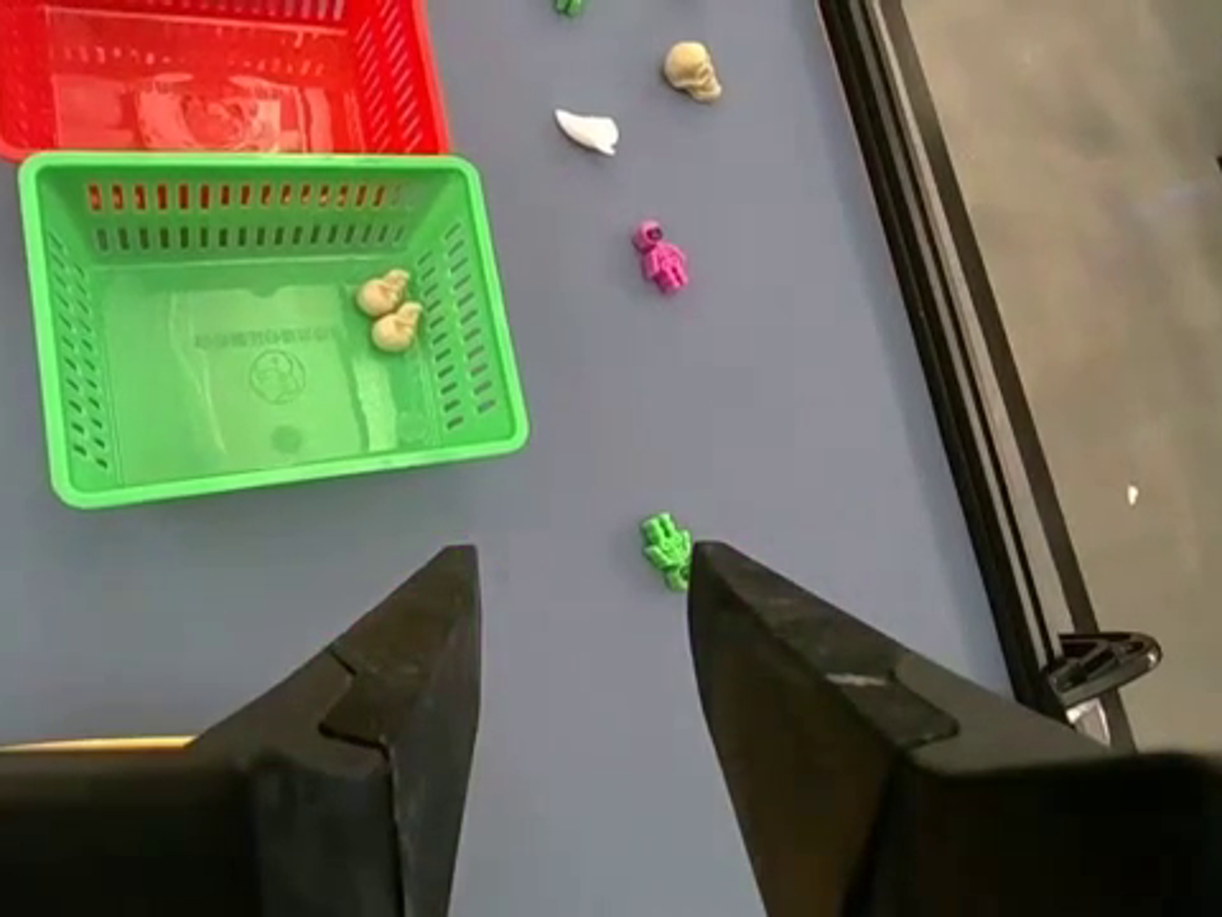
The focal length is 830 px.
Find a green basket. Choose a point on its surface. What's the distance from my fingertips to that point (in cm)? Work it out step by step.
Where the fingertips would meet: at (584, 600), depth ≈ 10.9 cm
Green basket: at (222, 385), depth ≈ 31.5 cm
Forward = object depth - fingertip depth = 31.5 - 10.9 = 20.6 cm
Right of the fingertips ≈ -11.8 cm
Down from the fingertips ≈ -4.6 cm
Total distance = sqrt(forward^2 + right^2 + down^2) = sqrt(20.6^2 + (-11.8)^2 + (-4.6)^2) = 24.2 cm
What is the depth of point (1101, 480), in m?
1.883
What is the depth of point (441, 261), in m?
0.329
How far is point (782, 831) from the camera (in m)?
0.079
